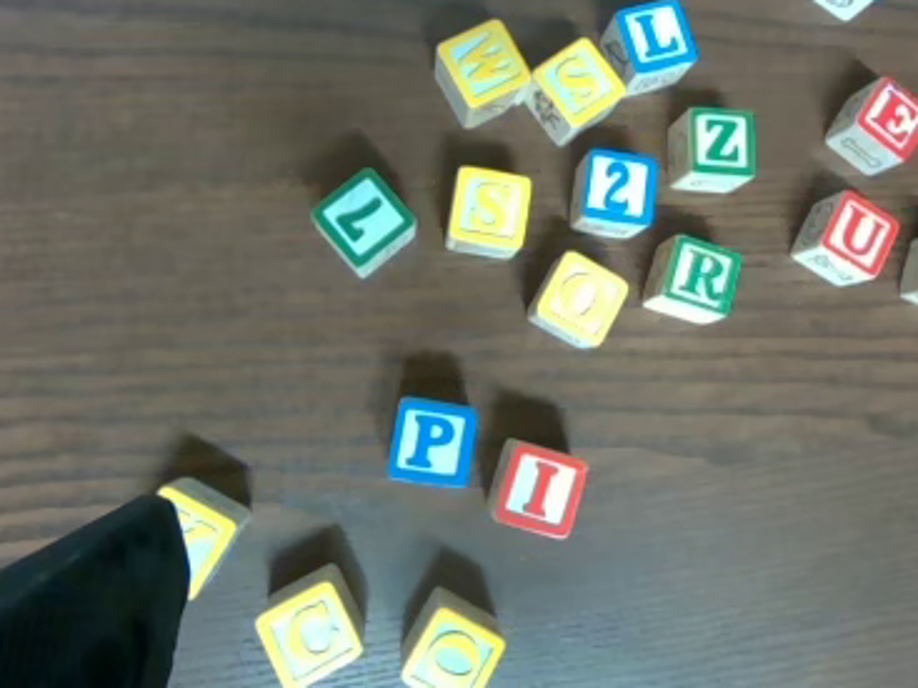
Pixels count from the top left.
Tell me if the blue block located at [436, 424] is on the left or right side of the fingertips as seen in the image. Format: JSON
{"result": "left"}
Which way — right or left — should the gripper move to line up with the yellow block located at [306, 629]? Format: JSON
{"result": "left"}
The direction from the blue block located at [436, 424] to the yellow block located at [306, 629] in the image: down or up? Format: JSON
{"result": "down"}
